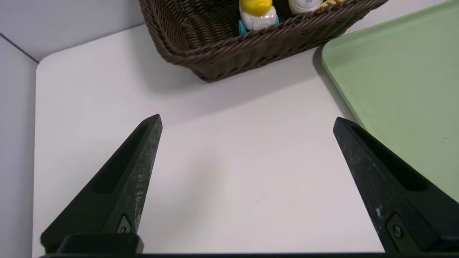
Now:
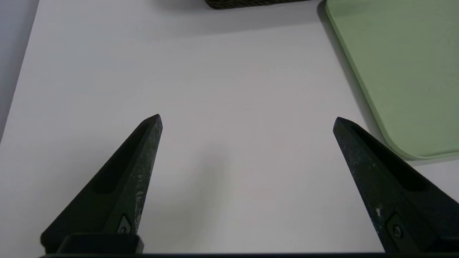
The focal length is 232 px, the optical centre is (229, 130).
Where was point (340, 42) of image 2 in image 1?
[340, 99]
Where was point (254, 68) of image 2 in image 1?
[259, 146]
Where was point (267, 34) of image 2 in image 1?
[264, 102]
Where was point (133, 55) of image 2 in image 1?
hidden
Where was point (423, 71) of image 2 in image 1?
[430, 116]
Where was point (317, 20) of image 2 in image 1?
[315, 75]
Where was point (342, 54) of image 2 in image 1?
[344, 111]
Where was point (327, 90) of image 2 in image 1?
[337, 157]
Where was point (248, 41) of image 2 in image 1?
[247, 114]
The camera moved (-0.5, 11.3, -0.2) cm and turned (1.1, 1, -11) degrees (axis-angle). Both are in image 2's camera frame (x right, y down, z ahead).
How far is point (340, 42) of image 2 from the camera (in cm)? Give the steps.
Match in image 1: (340, 99)
Lens distortion: small
Corrected for the turn = (340, 99) rotated by (-1.1, -1, 11) degrees = (338, 125)
Disparity in y = 125 - 42 = 83 px
Pixels from centre = 125 - 130 = -5 px
Depth = (focal length * move down - pixels from centre * move ahead) / disparity = (232 * 11.3 - (-5) * (-0.2)) / 83 = (2621.6 - 1) / 83 = 2620.6 / 83 = 31.6 cm
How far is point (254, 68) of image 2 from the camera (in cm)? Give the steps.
Match in image 1: (259, 146)
Lens distortion: small
Corrected for the turn = (259, 146) rotated by (-1.1, -1, 11) degrees = (251, 155)
Disparity in y = 155 - 68 = 87 px
Pixels from centre = 155 - 130 = 25 px
Depth = (focal length * move down - pixels from centre * move ahead) / disparity = (232 * 11.3 - 25 * (-0.2)) / 87 = (2621.6 - (-5)) / 87 = 2626.6 / 87 = 30.2 cm
